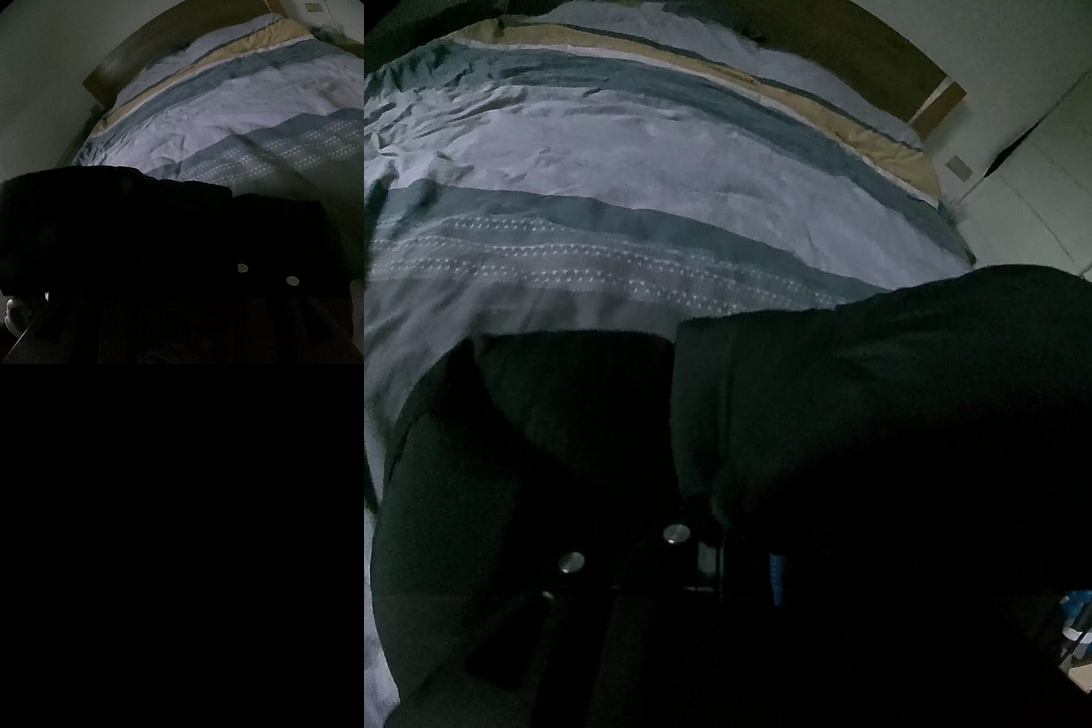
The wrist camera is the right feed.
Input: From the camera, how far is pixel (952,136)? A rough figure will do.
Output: Roughly 113 cm from the viewpoint.
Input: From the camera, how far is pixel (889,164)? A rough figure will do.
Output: Roughly 90 cm from the viewpoint.
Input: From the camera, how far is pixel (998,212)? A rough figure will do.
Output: Roughly 121 cm from the viewpoint.
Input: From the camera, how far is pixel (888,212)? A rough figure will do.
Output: Roughly 58 cm from the viewpoint.
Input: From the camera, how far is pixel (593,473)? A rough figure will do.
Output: Roughly 12 cm from the viewpoint.
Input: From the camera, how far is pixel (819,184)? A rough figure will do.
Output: Roughly 50 cm from the viewpoint.
